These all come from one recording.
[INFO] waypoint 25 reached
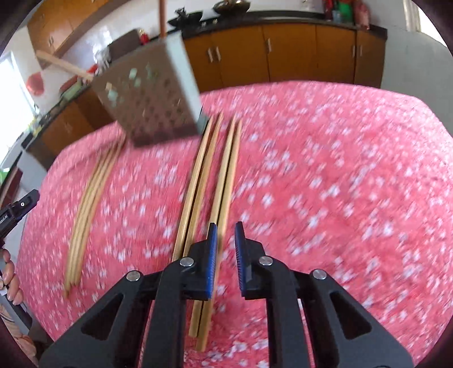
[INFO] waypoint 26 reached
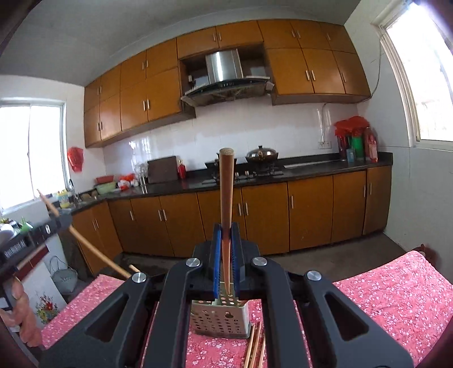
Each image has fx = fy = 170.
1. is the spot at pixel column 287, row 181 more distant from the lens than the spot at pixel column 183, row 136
no
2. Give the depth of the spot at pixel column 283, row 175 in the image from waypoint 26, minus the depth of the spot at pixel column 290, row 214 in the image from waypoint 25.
1225mm
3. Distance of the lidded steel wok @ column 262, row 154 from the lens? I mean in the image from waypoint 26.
~1481mm
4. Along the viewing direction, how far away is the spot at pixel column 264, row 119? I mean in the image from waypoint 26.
~1785mm
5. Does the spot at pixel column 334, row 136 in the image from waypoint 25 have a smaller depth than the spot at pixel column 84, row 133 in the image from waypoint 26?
yes
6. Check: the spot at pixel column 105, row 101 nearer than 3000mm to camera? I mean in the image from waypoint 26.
yes
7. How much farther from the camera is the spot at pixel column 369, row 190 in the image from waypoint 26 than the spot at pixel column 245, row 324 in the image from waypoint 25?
1095mm
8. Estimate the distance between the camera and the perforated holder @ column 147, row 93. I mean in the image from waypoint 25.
~179mm
